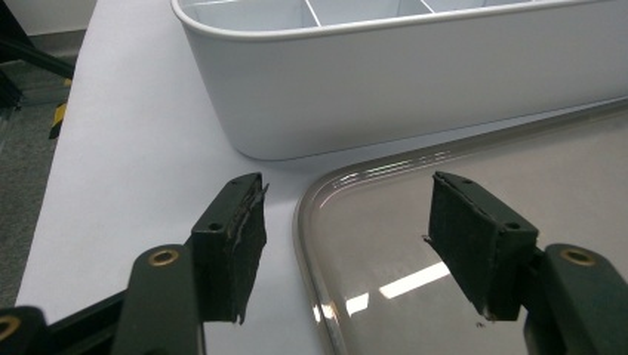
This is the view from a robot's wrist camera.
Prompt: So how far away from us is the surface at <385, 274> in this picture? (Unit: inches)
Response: Maybe 5.5 inches.

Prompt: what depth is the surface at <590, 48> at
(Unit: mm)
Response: I'd say 160 millimeters.

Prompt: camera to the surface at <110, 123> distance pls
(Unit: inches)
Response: I'd estimate 7.7 inches.

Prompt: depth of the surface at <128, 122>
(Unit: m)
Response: I'd say 0.195 meters.

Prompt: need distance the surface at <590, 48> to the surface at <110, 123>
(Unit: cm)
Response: It comes to 26.7 centimeters.

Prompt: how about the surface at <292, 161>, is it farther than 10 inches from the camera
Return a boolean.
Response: False

